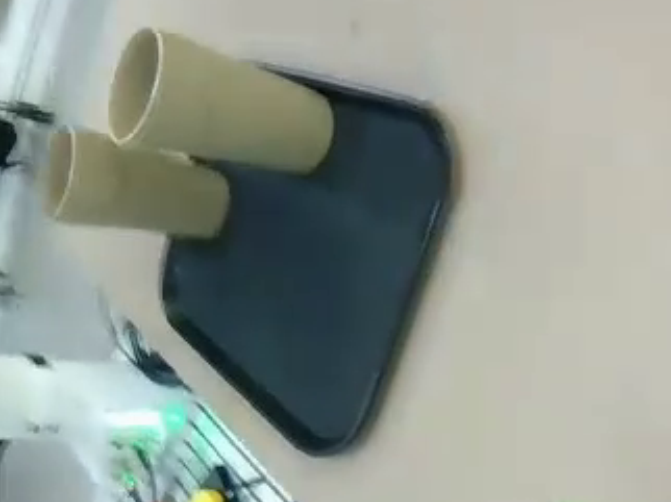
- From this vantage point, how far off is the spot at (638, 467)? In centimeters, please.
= 35.6
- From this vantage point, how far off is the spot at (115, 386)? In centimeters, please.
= 98.2
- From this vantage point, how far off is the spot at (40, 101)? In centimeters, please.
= 409.7
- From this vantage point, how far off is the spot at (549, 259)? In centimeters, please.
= 42.2
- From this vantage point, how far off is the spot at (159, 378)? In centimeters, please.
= 98.7
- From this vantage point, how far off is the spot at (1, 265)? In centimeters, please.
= 424.8
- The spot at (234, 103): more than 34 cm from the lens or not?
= yep
